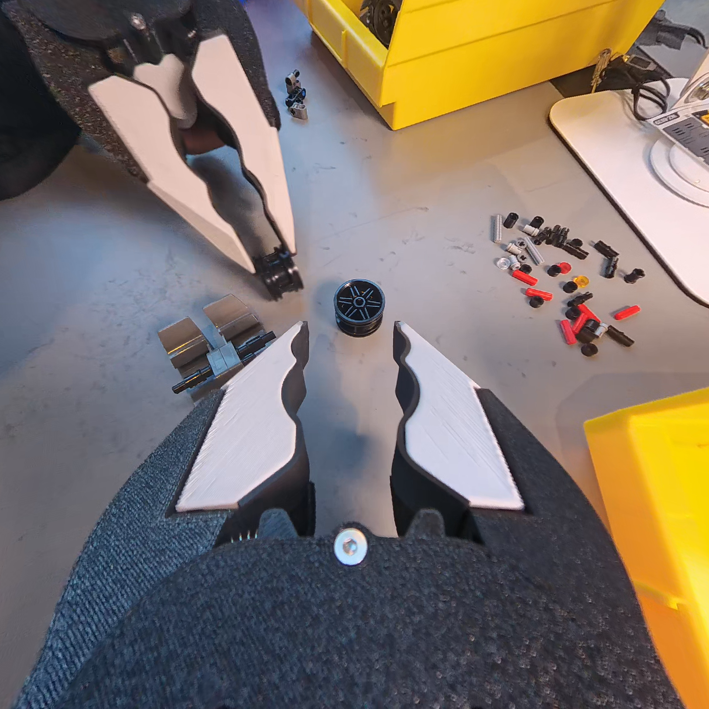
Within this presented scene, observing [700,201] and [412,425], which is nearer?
[412,425]

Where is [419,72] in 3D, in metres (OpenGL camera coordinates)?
(0.048, 0.210, -0.221)

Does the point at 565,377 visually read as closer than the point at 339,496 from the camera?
No

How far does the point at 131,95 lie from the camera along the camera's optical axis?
137 mm

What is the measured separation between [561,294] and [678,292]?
0.259 feet

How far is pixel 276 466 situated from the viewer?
69 millimetres

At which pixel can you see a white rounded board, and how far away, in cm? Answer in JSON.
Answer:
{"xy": [613, 153], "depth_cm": 24.2}

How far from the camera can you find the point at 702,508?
0.150 m

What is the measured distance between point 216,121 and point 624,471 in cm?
25.2

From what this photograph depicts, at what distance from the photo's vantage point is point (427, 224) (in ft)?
0.729

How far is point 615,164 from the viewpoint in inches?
9.38

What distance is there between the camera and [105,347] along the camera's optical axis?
186mm

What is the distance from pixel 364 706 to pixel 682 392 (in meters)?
0.237

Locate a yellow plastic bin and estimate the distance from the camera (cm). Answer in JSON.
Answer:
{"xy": [479, 57], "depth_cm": 23.2}

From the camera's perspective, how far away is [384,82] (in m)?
0.213

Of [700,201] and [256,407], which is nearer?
[256,407]

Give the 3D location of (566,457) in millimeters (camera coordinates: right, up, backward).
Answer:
(115, -56, -162)

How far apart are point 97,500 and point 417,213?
0.875 feet

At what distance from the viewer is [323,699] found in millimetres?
37
